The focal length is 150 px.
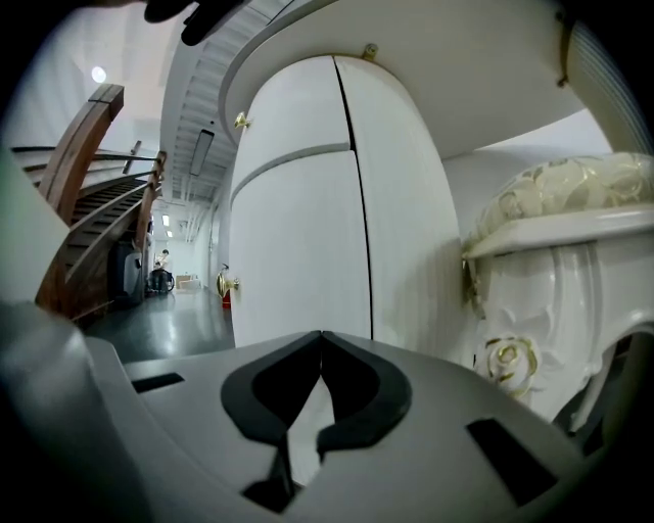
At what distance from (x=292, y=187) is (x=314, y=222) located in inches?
1.50

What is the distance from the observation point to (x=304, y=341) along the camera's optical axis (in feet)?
0.30

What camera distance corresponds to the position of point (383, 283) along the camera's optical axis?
105 millimetres

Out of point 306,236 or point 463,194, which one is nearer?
point 306,236

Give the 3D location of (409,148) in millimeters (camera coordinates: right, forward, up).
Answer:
(84, 126, 112)

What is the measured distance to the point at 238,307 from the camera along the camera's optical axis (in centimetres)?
15.1

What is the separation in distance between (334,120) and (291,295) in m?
0.16

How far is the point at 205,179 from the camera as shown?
2593 millimetres

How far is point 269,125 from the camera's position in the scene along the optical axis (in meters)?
0.14

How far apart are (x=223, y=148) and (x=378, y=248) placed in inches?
135.78

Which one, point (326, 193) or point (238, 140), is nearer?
point (326, 193)

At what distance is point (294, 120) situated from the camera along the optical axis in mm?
125

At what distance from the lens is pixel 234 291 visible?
0.16 metres

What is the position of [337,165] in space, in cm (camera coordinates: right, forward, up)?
(0.9, 11.3, 7.4)

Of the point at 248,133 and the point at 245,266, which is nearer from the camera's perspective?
the point at 245,266

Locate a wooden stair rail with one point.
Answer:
(83,174)

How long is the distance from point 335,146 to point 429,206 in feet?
0.33

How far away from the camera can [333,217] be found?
11.1cm
